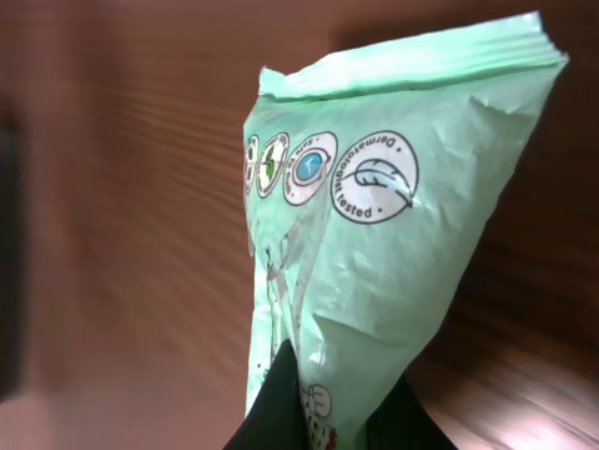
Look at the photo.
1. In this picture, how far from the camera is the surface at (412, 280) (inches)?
The depth is 2.8 inches.
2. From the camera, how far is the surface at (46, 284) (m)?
0.398 meters or so.
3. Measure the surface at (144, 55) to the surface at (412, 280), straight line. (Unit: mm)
Somewhere around 211 millimeters.
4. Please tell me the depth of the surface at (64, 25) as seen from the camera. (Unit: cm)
About 31.7 centimeters from the camera.
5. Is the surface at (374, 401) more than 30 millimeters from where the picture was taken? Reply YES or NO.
YES.
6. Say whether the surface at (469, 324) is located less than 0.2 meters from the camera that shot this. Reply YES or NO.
YES.
